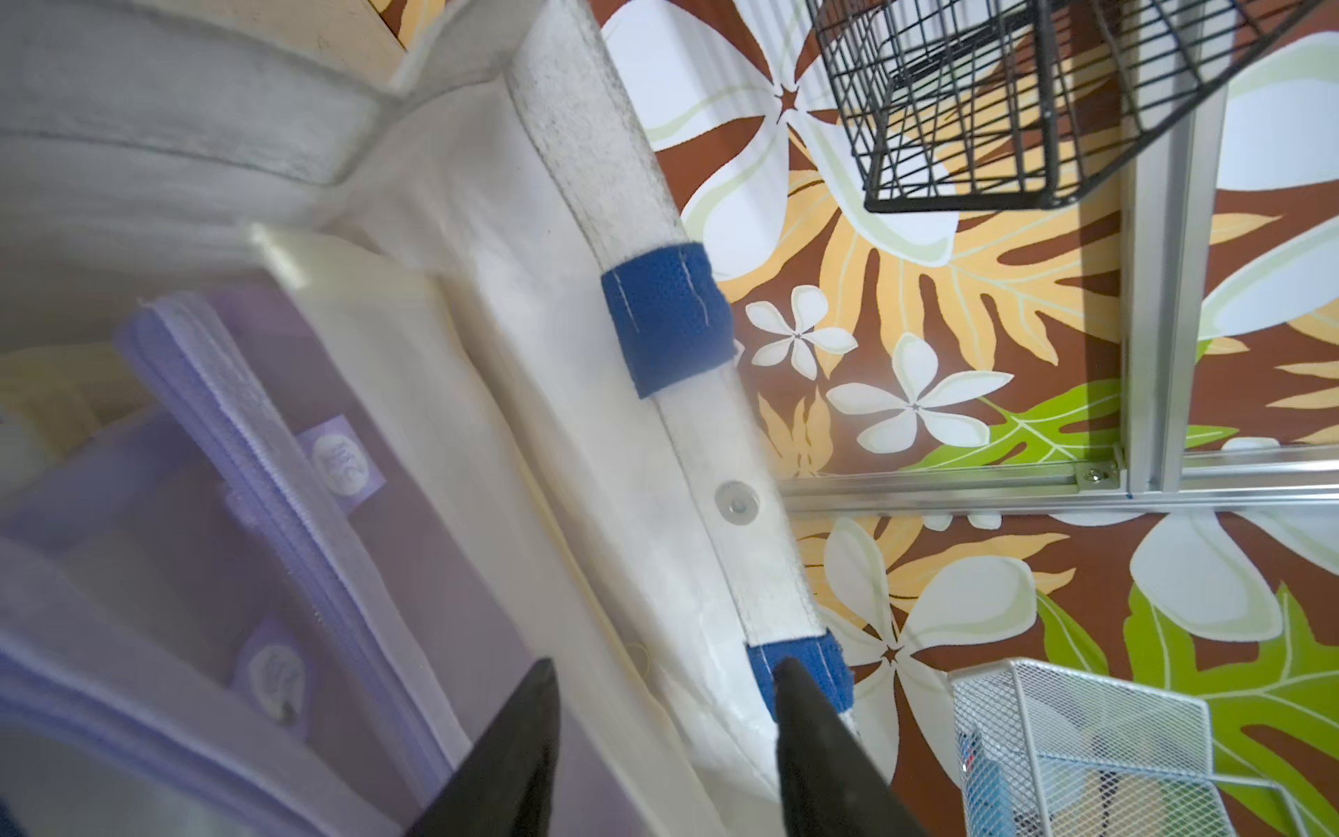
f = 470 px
[request] Quick check: width of the blue handle in meters?
[reply] ~0.035 m
[request] Between the pencil pouch and the blue handle, what's closest to the camera?
[reply] the pencil pouch
[request] What's the straight distance from the blue handle at pixel (x=662, y=317) over to the pencil pouch at pixel (x=290, y=471) in meters?
[reply] ~0.096 m
